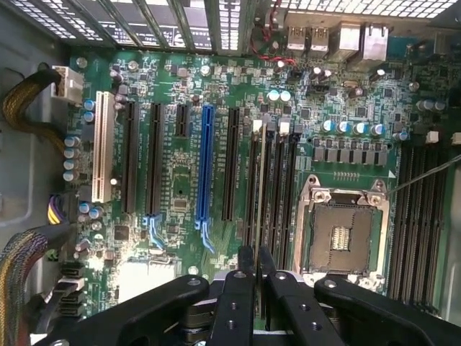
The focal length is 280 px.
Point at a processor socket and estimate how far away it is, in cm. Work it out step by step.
Position in the image: (341, 238)
Opposite edges: (296, 223), (387, 229)
Apparent span = √((387 − 296)² + (229 − 223)²) = 91 px
Physical span ≈ 7.7 cm
Depth = focal length × physical span / apparent span = 280 × 7.7 / 91 = 23.7 cm
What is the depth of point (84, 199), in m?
0.226
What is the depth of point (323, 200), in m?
0.229
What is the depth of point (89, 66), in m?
0.225
